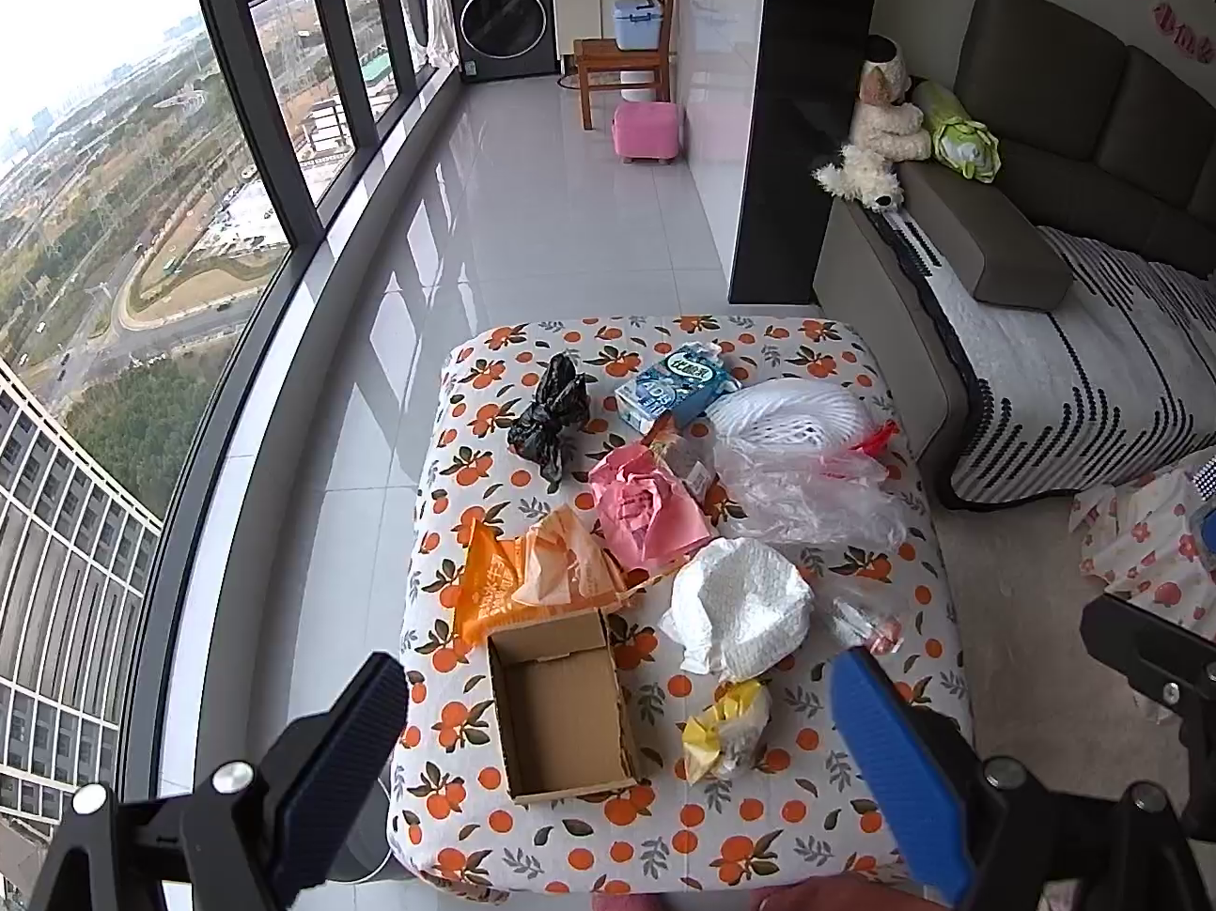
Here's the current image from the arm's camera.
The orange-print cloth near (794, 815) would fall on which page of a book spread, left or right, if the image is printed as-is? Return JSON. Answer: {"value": "right"}
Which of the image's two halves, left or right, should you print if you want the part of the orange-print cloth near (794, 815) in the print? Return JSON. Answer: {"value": "right"}
